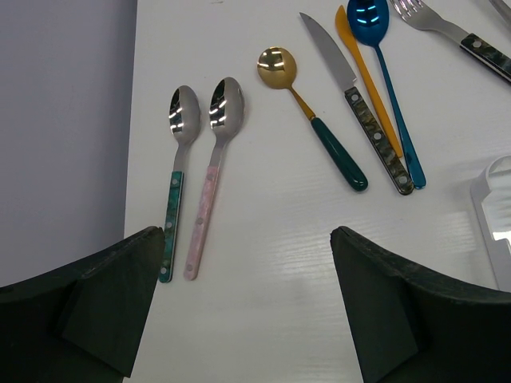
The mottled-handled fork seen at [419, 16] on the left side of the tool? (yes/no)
No
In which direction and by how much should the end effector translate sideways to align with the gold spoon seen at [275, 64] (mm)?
Right: 25 mm
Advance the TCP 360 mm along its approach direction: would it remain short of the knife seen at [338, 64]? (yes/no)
No
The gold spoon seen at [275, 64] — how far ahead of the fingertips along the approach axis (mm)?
Roughly 228 mm
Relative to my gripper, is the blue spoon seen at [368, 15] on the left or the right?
Right
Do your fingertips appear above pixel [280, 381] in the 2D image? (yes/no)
Yes
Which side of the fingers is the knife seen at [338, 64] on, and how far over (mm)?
Right: 89 mm
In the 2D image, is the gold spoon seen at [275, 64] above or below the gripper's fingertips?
Above
